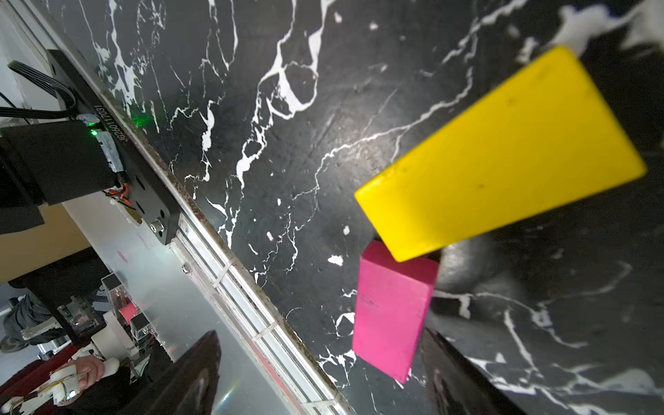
Q: distance left right from fingers to the yellow block @ (538, 147)? In centimeters, please. Number only. Use signs: + is right.
A: 5.0
Q: Looking at the gripper, is the magenta block @ (395, 286) off to its left or its right?
A: right
Q: How far to go forward till I'm level with the magenta block @ (395, 286)? In centimeters, please. Number only.
A: 0.7
